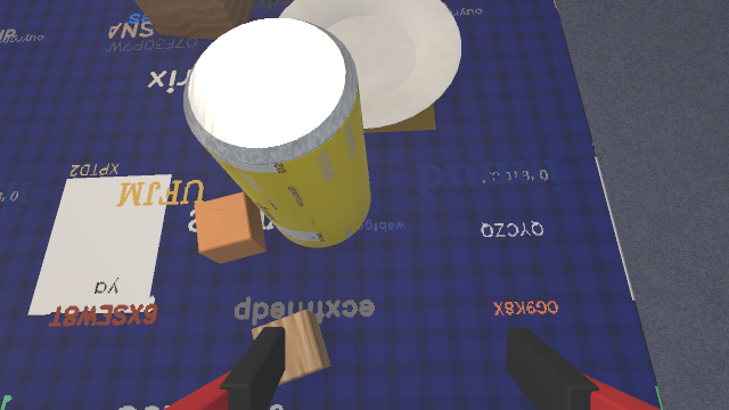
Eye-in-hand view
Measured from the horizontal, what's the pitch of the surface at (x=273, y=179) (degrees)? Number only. 90
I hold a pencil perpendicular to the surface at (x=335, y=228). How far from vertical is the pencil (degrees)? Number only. 90
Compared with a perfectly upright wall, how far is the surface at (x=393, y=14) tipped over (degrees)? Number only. 61
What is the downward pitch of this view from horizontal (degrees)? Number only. 69
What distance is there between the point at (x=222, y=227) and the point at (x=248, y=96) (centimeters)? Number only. 10
